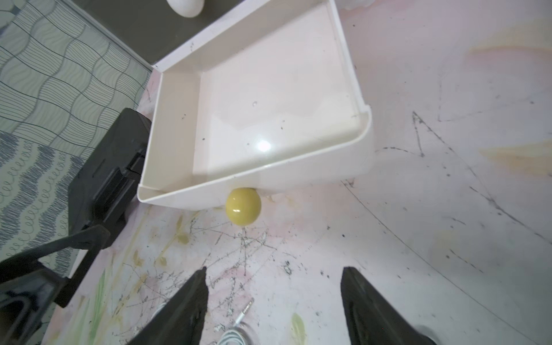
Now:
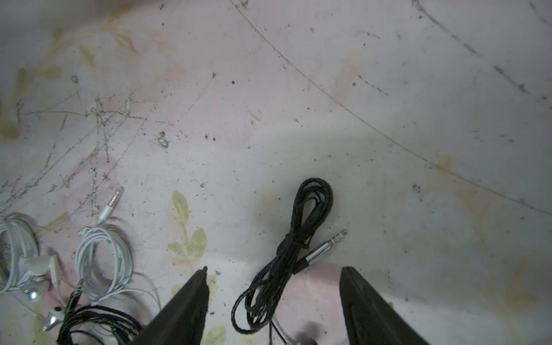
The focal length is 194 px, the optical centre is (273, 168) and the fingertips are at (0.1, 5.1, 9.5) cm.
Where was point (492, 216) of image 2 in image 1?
out of view
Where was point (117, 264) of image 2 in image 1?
out of view
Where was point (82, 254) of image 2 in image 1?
out of view
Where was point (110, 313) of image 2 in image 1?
out of view
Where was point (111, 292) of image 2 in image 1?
out of view
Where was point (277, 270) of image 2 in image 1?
out of view
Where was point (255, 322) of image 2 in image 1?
out of view
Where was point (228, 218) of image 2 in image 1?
out of view
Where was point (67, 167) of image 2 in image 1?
[215, 272]
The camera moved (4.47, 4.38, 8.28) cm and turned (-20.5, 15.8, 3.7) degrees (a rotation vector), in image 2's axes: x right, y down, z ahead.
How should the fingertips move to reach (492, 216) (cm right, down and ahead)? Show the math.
In image 1: out of view, so can't triangulate
Depth by eye ≈ 10.6 cm
Right of the camera ≈ 12.1 cm
Down from the camera ≈ 2.4 cm
From the fingertips = (right, down, depth) - fingertips = (12.1, 2.4, 10.6) - (0.1, 5.1, 9.5) = (12.0, -2.7, 1.1) cm
Is that point where the fingertips would close? no
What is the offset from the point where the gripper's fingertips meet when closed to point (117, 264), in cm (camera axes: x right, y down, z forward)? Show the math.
In image 1: out of view, so can't triangulate
Depth by eye ≈ 14.8 cm
Right of the camera ≈ -12.0 cm
Down from the camera ≈ 6.9 cm
From the fingertips = (right, down, depth) - fingertips = (-12.0, 6.9, 14.8) - (0.1, 5.1, 9.5) = (-12.1, 1.8, 5.3) cm
Is that point where the fingertips would close? no
